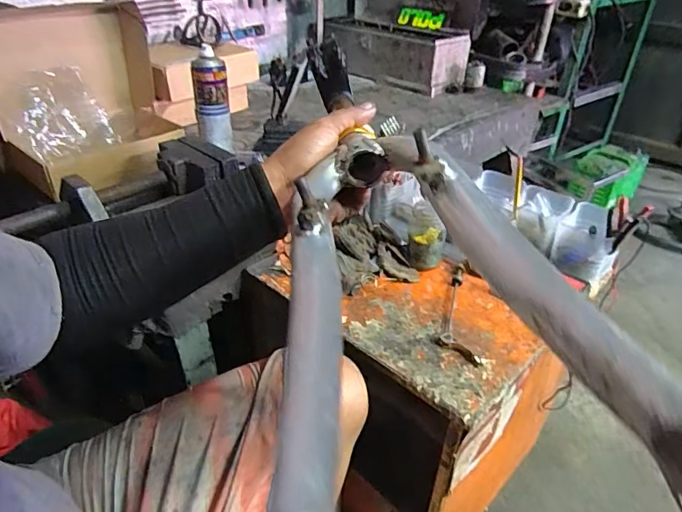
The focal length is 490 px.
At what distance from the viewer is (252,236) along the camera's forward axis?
0.454m

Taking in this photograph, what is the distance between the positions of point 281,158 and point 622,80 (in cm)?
242.6

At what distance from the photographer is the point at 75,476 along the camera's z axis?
490mm

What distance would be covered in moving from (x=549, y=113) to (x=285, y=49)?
42.00 inches

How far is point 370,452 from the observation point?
0.925 metres

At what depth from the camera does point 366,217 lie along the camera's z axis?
86.9cm

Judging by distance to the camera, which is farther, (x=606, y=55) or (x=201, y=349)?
(x=606, y=55)

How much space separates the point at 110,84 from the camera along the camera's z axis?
957 millimetres

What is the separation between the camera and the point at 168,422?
1.679 ft

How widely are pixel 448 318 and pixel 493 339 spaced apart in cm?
7.2

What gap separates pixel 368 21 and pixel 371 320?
138.4cm

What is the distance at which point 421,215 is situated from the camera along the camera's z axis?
0.817 meters

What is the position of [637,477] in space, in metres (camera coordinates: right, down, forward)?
(0.619, 0.463, 1.037)

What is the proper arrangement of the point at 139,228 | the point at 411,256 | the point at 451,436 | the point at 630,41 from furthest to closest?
the point at 630,41 > the point at 411,256 > the point at 451,436 > the point at 139,228

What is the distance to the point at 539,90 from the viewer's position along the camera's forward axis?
1.841 metres

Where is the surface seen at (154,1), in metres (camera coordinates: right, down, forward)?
(-0.467, -0.636, 1.204)

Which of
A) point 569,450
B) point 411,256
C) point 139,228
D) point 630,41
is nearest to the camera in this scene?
point 139,228

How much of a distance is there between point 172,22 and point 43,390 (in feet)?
3.135

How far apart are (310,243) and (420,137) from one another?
101 mm

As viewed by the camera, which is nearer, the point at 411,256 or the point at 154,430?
the point at 154,430

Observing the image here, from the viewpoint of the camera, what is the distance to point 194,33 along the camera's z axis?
4.150ft

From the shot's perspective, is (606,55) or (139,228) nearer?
(139,228)

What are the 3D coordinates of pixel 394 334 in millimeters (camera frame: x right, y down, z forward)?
(76, 112, 695)
